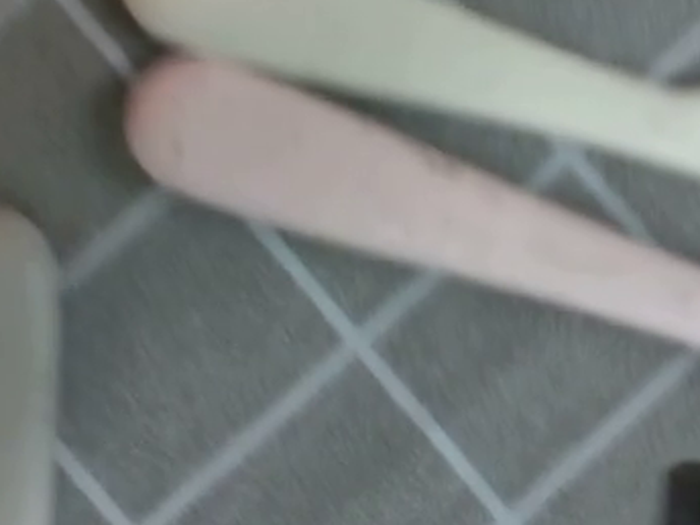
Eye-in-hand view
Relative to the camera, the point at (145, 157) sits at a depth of 213 mm.
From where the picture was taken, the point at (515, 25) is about 222 mm away.
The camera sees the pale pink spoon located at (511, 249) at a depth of 216 mm.
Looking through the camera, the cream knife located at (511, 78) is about 216 mm away.
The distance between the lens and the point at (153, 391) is 215 mm.
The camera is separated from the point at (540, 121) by 217 mm.
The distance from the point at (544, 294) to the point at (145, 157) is 74 mm.
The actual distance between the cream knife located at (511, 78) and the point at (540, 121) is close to 9 mm.
